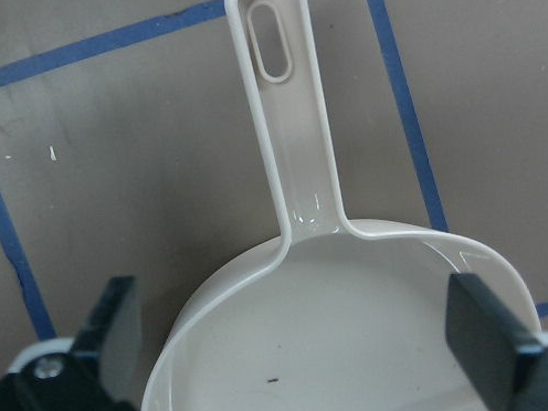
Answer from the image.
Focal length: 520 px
What lateral offset separates the dustpan @ (x=320, y=324) from the gripper's fingertips? Answer in mm.
Answer:
right by 24 millimeters
What is the depth gap between the gripper fingertips and the dustpan @ (x=320, y=324), along the approach direction only? Answer in mm.
Answer:
approx. 132 millimeters
